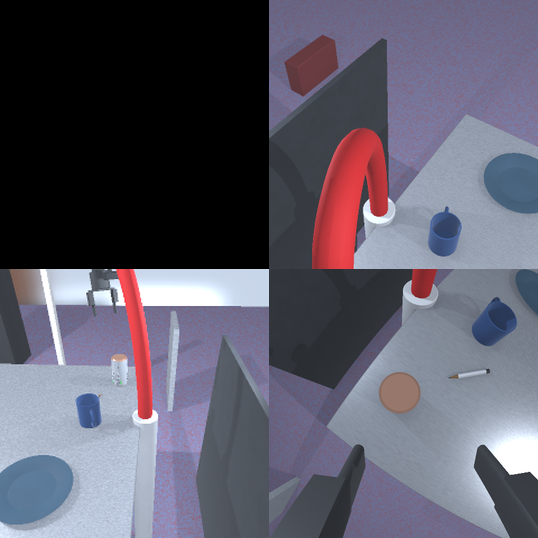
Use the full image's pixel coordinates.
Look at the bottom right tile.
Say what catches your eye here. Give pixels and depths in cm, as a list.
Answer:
- mug [500, 319]: 38.6 cm
- pencil [470, 373]: 40.5 cm
- can [399, 393]: 28.6 cm

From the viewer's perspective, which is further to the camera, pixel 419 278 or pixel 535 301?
pixel 535 301

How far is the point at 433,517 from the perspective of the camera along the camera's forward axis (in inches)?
46.67

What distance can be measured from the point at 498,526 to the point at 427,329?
56.5 cm

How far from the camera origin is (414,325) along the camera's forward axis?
41.8 centimetres

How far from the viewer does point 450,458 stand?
40.4 cm

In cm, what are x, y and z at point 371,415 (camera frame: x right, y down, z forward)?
(-7.1, 2.7, 40.5)

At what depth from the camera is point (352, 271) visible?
1.854ft

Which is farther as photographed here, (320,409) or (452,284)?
(320,409)

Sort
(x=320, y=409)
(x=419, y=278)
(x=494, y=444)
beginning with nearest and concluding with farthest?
(x=419, y=278) → (x=494, y=444) → (x=320, y=409)

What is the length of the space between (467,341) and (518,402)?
204 mm

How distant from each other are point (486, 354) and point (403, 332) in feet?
0.694

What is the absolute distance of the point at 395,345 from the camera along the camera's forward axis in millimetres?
414

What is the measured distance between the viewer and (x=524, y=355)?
422mm

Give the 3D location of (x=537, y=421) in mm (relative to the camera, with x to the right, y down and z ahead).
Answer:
(365, 50, 414)

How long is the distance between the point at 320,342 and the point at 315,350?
3.9 centimetres

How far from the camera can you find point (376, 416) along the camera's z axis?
40.5cm

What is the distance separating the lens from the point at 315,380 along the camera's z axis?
898 millimetres
